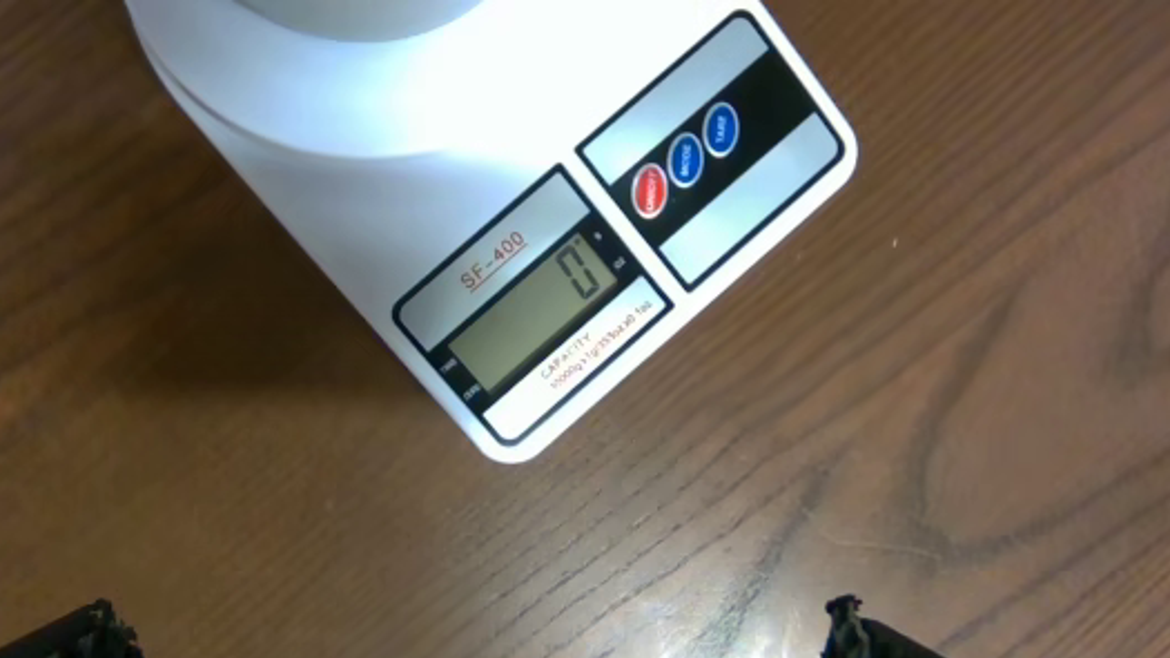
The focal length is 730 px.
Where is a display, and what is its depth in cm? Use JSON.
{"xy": [556, 293], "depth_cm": 21.7}
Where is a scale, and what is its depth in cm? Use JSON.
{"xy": [535, 163], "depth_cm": 21.3}
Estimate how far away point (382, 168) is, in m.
0.208
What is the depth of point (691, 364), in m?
0.237
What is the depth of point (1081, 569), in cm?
24.1
